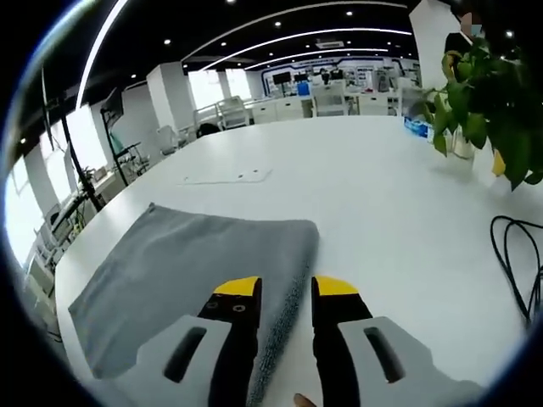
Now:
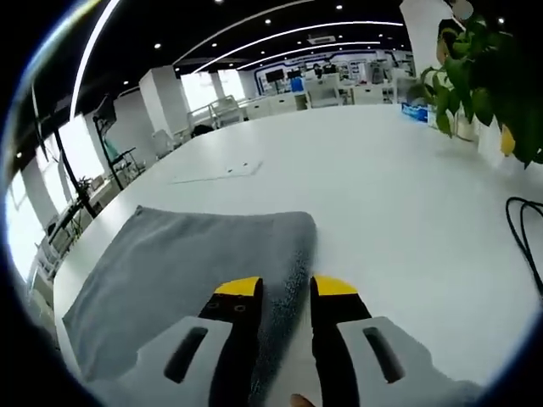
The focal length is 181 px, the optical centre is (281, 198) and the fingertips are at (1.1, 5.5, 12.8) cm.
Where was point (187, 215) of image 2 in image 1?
[203, 216]
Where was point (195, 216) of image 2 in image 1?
[209, 217]
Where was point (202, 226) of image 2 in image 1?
[218, 228]
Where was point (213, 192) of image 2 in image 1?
[225, 195]
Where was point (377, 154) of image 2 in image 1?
[377, 169]
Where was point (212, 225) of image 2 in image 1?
[226, 227]
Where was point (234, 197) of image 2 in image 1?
[246, 203]
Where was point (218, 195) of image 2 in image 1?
[227, 198]
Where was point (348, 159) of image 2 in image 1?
[350, 173]
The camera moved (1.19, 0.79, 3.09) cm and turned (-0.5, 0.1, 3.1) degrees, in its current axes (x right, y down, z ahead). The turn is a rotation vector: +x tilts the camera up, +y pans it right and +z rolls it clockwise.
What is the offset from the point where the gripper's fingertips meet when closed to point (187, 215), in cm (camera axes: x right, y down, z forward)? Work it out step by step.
In image 1: (203, 216)
Lens distortion: too large to triangulate
Depth by eye: about 23.7 cm
Right of the camera: about -13.5 cm
Down from the camera: about 2.6 cm
Offset = (right, down, depth) - fingertips = (-13.5, 2.6, 23.7) - (1.1, 5.5, 12.8) = (-14.6, -2.9, 10.9) cm
Between the fingers? no
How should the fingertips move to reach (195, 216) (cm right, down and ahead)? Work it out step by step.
In image 1: (209, 217)
Lens distortion: too large to triangulate
Depth by eye: about 22.9 cm
Right of the camera: about -11.8 cm
Down from the camera: about 2.6 cm
Offset = (right, down, depth) - fingertips = (-11.8, 2.6, 22.9) - (1.1, 5.5, 12.8) = (-12.9, -2.9, 10.1) cm
Between the fingers? no
